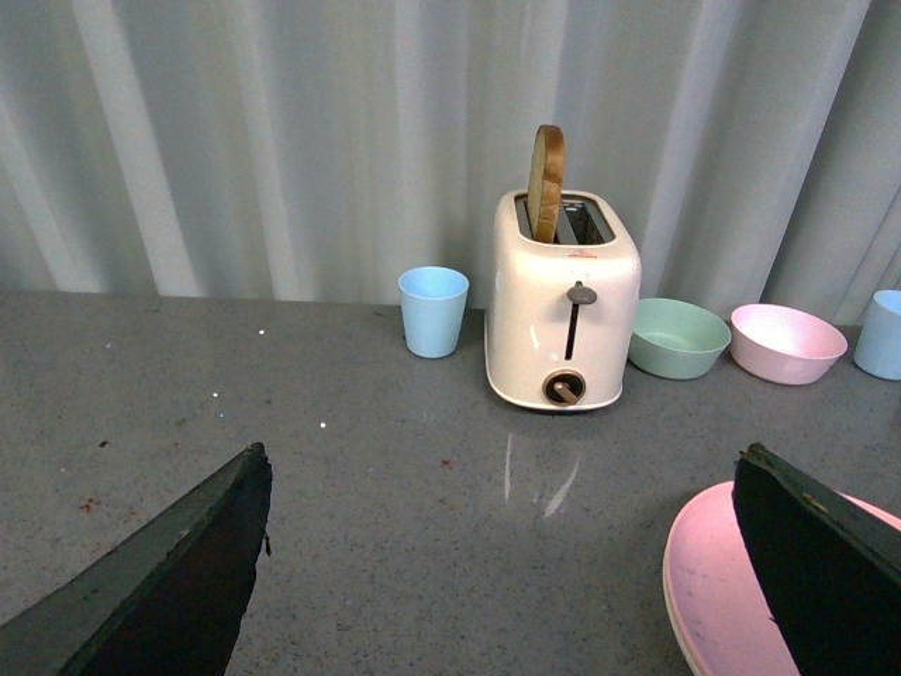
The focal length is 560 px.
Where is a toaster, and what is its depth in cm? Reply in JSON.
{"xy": [565, 295], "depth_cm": 48.4}
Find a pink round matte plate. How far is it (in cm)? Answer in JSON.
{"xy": [698, 564], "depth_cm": 39.9}
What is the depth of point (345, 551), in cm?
41.7
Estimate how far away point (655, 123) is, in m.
0.624
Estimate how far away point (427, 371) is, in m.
0.624
